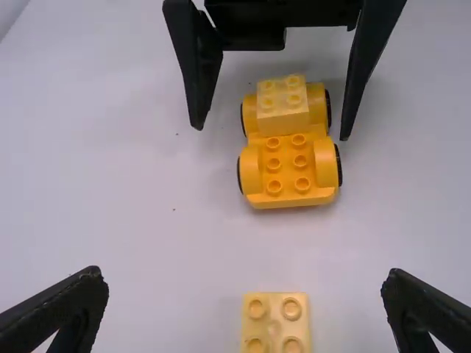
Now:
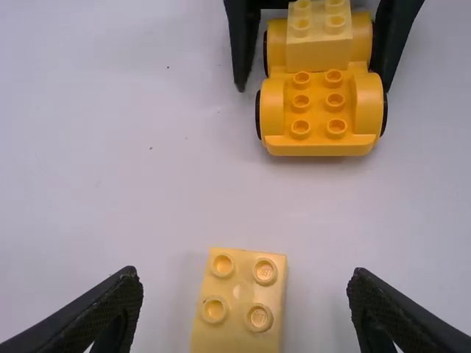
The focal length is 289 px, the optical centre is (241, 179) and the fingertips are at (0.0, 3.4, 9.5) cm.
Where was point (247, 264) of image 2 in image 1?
[276, 304]
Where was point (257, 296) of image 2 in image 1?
[288, 330]
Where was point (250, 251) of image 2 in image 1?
[277, 293]
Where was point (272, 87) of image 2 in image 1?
[248, 155]
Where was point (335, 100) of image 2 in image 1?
[300, 160]
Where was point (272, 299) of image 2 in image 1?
[301, 331]
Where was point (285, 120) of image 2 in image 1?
[262, 181]
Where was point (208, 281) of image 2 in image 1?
[246, 323]
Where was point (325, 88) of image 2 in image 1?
[293, 150]
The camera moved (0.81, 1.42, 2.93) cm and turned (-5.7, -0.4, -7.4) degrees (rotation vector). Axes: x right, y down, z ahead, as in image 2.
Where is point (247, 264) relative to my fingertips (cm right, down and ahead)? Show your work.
Match in image 1: (276, 304)
Lens distortion: small
Corrected for the turn = (276, 304) rotated by (5.7, 0.4, 7.4) degrees = (263, 275)
Disparity in x = 263 - 247 = 16 px
Pixels from centre = 263 - 241 = 22 px
Depth = (focal length × move right - pixels from centre × move ahead) / disparity = (289 × 0.81 - 22 × 2.93) / 16 = (234.09 - 64.46) / 16 = 169.63 / 16 = 10.6 cm
Right of the camera = (x - centre x) × depth / focal length = (247 - 241) × 10.6 / 289 = 0.2 cm
Down from the camera = (y - centre y) × depth / focal length = (264 - 179) × 10.6 / 289 = 3.1 cm
Offset = (right, down, depth) - fingertips = (0.2, 3.1, 10.6) - (0.0, 3.4, 9.5) = (0.2, -0.3, 1.1) cm
Would closing now pinch that exact spot? maybe
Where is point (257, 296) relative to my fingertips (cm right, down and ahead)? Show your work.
Match in image 1: (288, 330)
Lens distortion: small
Corrected for the turn = (288, 330) rotated by (5.7, 0.4, 7.4) degrees = (271, 300)
Disparity in x = 271 - 257 = 14 px
Pixels from centre = 271 - 241 = 30 px
Depth = (focal length × move right - pixels from centre × move ahead) / disparity = (289 × 0.81 - 30 × 2.93) / 14 = (234.09 - 87.9) / 14 = 146.19 / 14 = 10.4 cm
Right of the camera = (x - centre x) × depth / focal length = (257 - 241) × 10.4 / 289 = 0.6 cm
Down from the camera = (y - centre y) × depth / focal length = (296 - 179) × 10.4 / 289 = 4.2 cm
Offset = (right, down, depth) - fingertips = (0.6, 4.2, 10.4) - (0.0, 3.4, 9.5) = (0.6, 0.8, 0.9) cm
Would closing now pinch that exact spot? maybe
